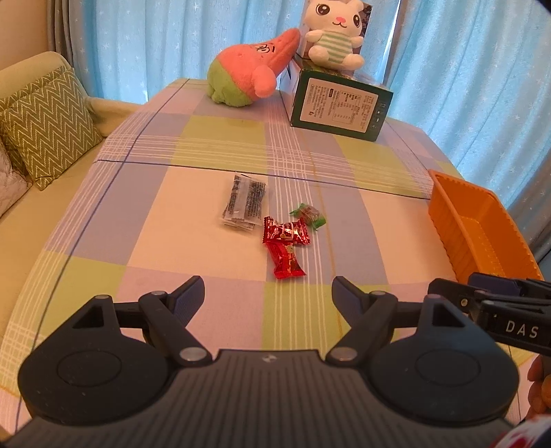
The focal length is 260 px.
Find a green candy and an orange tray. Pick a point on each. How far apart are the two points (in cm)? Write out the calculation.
Green candy: pixel (308, 214), depth ≈ 31.1 cm
Orange tray: pixel (448, 221), depth ≈ 32.0 cm
Gap across the image ≈ 22.1 cm
Depth gap = 32.0 - 31.1 = 0.9 cm
Straight-line distance = √(gap across the image² + depth gap²) = √(22.1² + 0.9²) = 22.1 cm
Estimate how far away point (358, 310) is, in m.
0.098
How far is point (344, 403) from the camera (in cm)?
4.2
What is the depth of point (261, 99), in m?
0.580
